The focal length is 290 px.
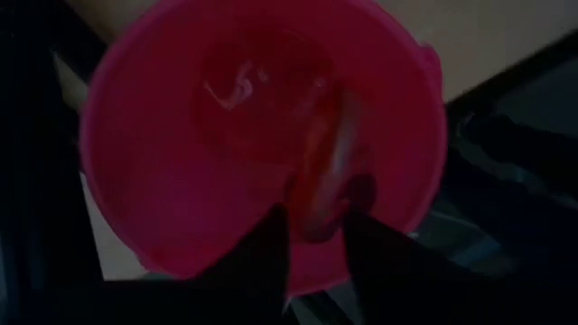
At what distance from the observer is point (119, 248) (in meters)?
0.27

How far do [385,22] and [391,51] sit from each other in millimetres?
17

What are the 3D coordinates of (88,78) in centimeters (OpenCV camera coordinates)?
(-13.3, -5.7, 18.9)

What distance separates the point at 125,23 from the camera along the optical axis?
191 mm

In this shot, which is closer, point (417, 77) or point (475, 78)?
point (417, 77)

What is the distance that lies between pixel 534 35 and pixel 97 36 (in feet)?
1.01

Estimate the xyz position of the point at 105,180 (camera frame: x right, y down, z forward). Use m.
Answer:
(-0.078, 0.006, 0.121)

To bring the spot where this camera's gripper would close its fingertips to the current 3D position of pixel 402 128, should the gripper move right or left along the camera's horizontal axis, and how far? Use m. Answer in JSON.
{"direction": "right", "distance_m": 0.043}

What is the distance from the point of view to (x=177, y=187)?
15.8cm

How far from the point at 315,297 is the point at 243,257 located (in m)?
0.30

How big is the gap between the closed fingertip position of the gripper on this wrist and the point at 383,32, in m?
0.07

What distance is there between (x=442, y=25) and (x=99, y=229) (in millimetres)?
320

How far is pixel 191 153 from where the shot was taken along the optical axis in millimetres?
165

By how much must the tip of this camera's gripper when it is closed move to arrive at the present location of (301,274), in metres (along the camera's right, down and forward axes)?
(-0.005, 0.040, 0.048)

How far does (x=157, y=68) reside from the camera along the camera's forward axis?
120 mm

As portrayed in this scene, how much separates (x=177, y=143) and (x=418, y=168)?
0.12m

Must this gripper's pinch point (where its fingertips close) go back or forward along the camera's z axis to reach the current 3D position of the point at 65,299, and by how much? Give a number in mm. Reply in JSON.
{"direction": "back", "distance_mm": 73}

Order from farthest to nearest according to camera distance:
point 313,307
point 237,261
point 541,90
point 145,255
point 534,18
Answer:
point 313,307, point 541,90, point 534,18, point 145,255, point 237,261

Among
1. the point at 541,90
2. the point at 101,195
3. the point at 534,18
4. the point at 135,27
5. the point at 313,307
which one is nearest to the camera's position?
the point at 135,27

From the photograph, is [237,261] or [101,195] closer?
[237,261]

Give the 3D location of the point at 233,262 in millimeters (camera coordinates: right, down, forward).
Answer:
(-12, 21, 62)

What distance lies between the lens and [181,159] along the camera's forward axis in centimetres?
16.0

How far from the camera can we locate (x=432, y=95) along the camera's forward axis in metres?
0.11

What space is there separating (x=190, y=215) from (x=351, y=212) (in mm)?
100

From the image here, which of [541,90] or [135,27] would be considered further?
[541,90]

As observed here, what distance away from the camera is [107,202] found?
0.408 feet

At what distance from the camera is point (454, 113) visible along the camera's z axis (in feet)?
0.79
